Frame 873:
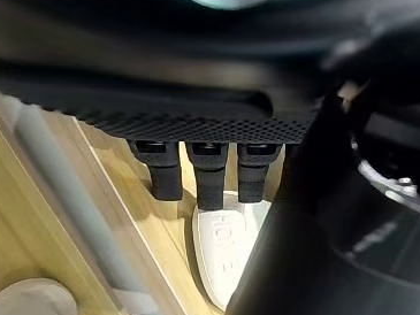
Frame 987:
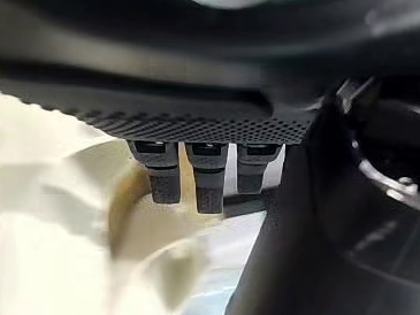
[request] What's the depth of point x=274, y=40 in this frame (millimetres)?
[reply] 52 mm
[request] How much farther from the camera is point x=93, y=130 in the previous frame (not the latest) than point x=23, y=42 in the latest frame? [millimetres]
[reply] 91 mm
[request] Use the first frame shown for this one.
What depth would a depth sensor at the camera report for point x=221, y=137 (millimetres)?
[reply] 83 mm
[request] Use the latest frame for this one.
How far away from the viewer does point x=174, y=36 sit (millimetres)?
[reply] 54 mm
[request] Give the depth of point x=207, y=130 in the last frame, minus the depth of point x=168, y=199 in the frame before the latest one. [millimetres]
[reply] -86 mm
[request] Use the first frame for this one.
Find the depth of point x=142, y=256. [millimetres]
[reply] 157 mm
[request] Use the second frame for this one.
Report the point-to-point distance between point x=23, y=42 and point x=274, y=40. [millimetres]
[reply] 37 mm
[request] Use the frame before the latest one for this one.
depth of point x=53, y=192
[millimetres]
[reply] 428 mm
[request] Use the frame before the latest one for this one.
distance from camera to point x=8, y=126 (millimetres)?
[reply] 407 mm
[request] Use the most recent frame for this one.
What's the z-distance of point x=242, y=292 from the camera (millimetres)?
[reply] 66 mm
